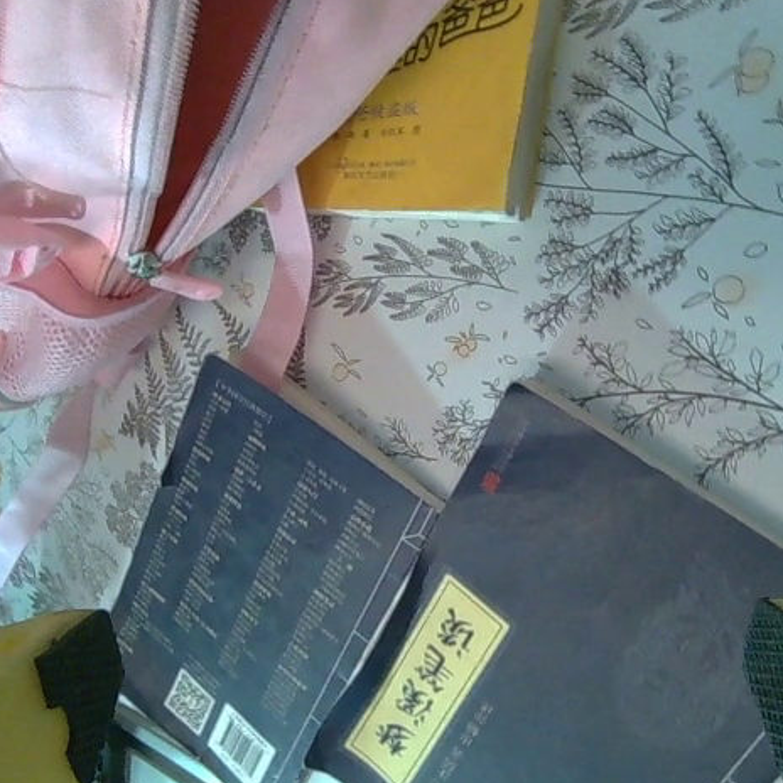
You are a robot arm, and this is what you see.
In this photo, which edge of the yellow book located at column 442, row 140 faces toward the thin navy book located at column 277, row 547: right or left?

Left.

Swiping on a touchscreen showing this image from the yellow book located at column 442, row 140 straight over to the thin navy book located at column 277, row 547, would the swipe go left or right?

Left.

